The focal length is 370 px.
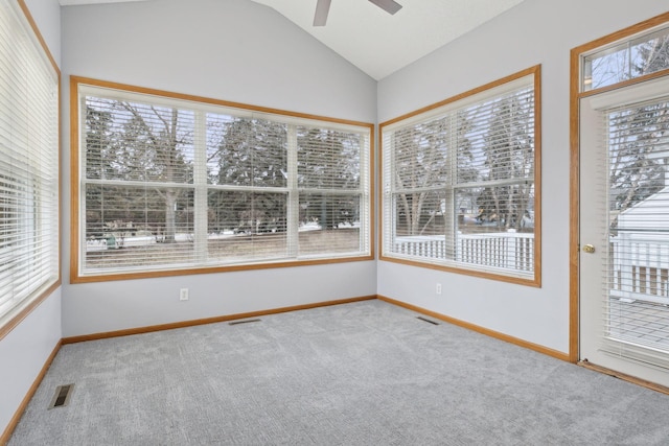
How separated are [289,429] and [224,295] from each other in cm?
227

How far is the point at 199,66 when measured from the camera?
3838 millimetres

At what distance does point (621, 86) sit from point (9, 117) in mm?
3855

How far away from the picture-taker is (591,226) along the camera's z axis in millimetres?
2764

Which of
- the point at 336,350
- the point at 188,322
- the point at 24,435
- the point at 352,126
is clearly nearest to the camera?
the point at 24,435

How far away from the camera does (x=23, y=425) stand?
6.58 feet

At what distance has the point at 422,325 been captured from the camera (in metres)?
3.83

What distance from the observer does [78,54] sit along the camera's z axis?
3.32 meters

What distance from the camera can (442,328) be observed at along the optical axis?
3730mm

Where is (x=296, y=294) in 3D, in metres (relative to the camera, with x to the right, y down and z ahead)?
(-0.45, 0.85, 4.45)

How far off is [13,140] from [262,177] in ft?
7.61

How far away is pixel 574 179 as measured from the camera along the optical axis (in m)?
2.84

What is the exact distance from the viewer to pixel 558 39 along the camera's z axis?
295 cm

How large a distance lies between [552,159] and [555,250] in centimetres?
73

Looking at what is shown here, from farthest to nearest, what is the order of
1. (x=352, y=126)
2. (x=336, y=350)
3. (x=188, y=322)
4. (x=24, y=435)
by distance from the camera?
1. (x=352, y=126)
2. (x=188, y=322)
3. (x=336, y=350)
4. (x=24, y=435)

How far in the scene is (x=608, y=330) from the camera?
268 centimetres

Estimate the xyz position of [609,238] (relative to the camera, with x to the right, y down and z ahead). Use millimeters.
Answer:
(1968, 112, 2674)

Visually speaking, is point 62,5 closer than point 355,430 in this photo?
No

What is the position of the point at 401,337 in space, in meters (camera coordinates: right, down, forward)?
(0.62, 1.06, 3.45)

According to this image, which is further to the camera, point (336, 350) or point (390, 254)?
point (390, 254)

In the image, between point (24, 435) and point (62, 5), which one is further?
point (62, 5)

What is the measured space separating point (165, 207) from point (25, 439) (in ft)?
7.34

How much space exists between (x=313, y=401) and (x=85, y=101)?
3.25m
